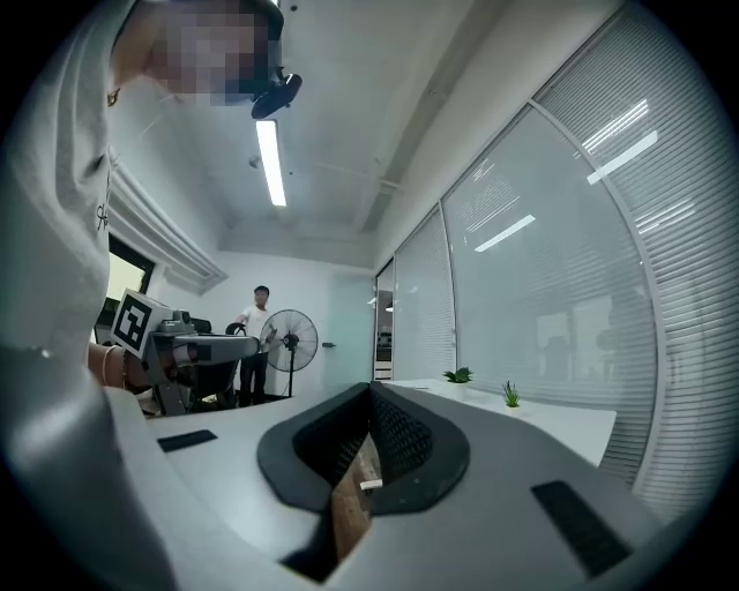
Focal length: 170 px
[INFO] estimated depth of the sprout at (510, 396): 0.49 m.
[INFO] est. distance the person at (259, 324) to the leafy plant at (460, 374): 2.19 m.
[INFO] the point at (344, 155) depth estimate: 2.04 m.
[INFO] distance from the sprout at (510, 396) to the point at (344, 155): 2.95 m.
